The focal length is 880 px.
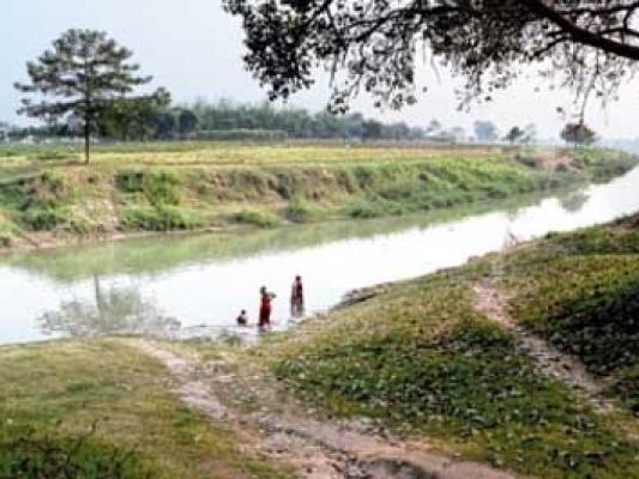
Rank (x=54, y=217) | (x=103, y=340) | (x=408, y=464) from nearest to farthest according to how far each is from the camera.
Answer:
(x=408, y=464) < (x=103, y=340) < (x=54, y=217)

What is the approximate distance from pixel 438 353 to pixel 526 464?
6089 millimetres

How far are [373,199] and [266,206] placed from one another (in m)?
12.3

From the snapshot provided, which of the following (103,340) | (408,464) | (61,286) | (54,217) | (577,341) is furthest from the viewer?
(54,217)

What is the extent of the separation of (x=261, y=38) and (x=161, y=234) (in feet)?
155

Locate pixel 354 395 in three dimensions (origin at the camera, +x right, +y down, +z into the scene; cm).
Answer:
(62, 281, 1573)

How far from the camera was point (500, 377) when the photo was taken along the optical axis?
15709mm

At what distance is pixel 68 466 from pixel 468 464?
5.30 meters

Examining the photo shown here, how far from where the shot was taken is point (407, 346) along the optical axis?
18827mm

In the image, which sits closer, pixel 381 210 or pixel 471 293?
pixel 471 293

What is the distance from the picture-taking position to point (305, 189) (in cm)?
7625

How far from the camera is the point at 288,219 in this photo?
6938 centimetres

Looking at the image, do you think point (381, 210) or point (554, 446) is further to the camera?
point (381, 210)

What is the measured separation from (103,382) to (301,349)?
5.58m

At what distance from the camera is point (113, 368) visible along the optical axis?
18503mm

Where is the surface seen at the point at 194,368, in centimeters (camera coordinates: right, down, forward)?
(-274, 284, 1930)

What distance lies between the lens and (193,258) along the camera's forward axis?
49.7 m

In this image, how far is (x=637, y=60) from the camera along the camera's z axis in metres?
14.9

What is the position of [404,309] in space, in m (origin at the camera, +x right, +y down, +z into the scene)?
(2.35, 1.94, 24.23)

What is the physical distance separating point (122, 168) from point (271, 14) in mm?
54976

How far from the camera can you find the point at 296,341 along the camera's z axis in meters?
23.0

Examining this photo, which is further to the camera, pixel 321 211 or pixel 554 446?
pixel 321 211

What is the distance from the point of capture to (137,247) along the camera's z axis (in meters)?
54.6
